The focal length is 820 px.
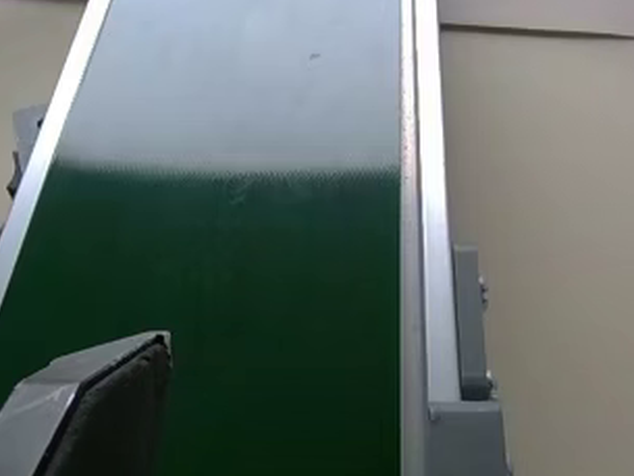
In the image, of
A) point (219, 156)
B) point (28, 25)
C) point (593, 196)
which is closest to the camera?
point (219, 156)

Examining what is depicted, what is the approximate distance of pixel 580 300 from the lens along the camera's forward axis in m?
0.229

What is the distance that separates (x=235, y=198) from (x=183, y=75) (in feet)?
0.155

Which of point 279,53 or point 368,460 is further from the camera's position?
point 279,53

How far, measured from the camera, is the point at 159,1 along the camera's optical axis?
240 mm

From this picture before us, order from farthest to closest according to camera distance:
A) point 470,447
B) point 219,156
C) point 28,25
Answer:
point 28,25 → point 219,156 → point 470,447

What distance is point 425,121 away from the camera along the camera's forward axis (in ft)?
0.641

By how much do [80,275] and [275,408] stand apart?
2.23 inches

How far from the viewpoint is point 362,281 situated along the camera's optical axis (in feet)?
0.550

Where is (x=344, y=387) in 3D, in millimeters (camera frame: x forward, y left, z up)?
(152, -5, -28)

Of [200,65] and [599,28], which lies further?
[599,28]

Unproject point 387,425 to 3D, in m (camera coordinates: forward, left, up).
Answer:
(0.146, -0.013, -0.034)

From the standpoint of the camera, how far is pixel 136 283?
0.176m

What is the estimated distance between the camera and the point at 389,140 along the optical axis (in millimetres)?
193

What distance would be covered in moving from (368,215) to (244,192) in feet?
0.097

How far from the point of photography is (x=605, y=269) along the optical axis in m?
0.236

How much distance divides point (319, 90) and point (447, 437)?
0.331 ft

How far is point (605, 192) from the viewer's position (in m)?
0.257

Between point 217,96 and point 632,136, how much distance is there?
0.144m

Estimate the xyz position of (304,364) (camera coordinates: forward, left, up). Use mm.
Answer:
(157, 2, -24)

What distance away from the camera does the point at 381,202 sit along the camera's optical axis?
181 mm

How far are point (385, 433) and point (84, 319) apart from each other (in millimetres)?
68

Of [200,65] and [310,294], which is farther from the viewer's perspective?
[200,65]
